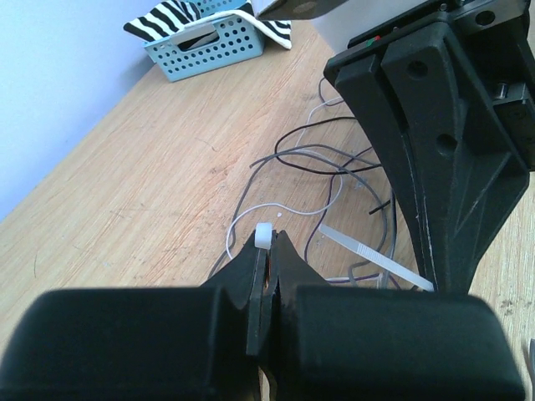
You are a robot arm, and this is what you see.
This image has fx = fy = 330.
Guess how far the black-and-white striped cloth is from the lens. Report lengths in meters. Digits only.
0.619

I'm about to grab the light blue basket. How wide is it (meters)? Digits only.
0.076

Estimate how far the black-and-white striped cloth at pixel [165, 20] lies from the light blue basket at pixel [240, 42] in the physical scene. Report lengths in meters. Digits only.
0.185

